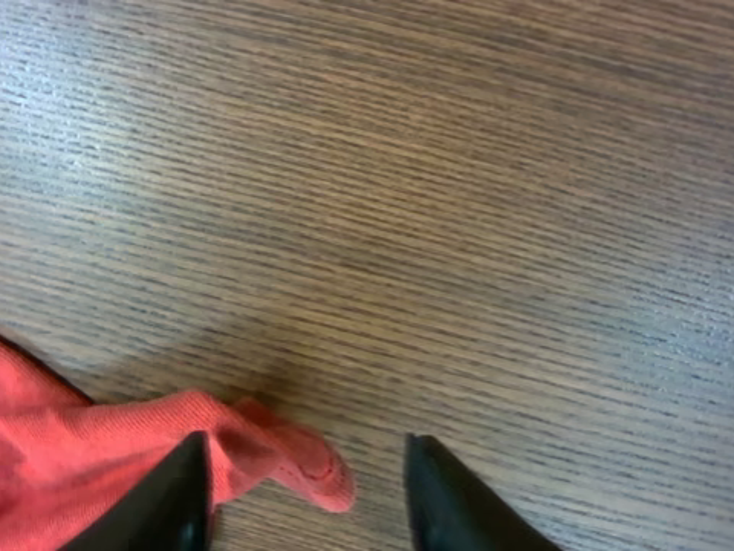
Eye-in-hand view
Q1. What's the camera depth reading for the surface at x=627, y=467?
A1. 138 mm

Q2. The surface at x=297, y=391 is how far from the camera?
A2. 132 mm

Q3. How far into the scene is the surface at x=523, y=334, counting from the camera?
A3. 133 mm

Q4. How far into the scene is the surface at x=676, y=371, counting from the camera?
A4. 136 mm

Q5. What's the depth of the surface at x=375, y=308 in this frame?
A5. 130 mm

Q6. Find the distance between the surface at x=375, y=308 and the surface at x=676, y=371.
A6. 80 mm

Q7. What is the direct line distance between the surface at x=289, y=26 and the surface at x=627, y=467?
A7. 144 mm

